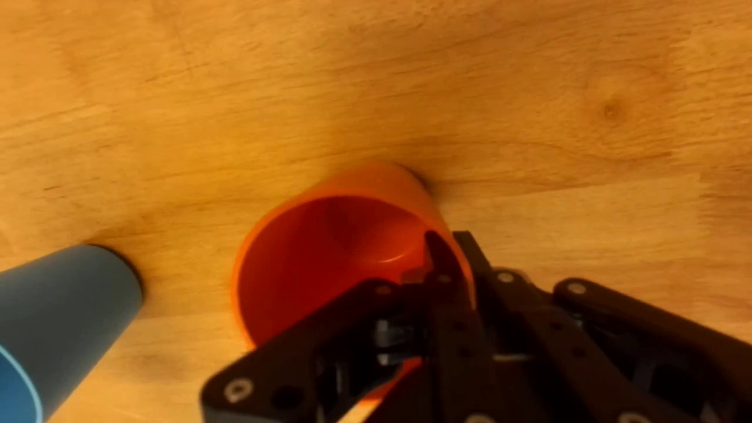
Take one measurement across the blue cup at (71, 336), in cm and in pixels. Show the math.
Real span ≈ 7.8 cm
Edge pixels: (71, 247), (71, 392)
Span in pixels = 392 − 247 = 145 px
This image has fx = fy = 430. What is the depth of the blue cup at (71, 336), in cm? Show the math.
Distance from the camera = focal length × real span / span in pixels = 430 × 7.8 / 145 = 23.1 cm
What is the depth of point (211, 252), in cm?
24.1
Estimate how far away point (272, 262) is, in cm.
16.2
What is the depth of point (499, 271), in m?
0.133
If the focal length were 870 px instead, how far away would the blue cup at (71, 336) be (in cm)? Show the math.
Distance from the camera = focal length × real span / span in pixels = 870 × 7.8 / 145 = 46.8 cm
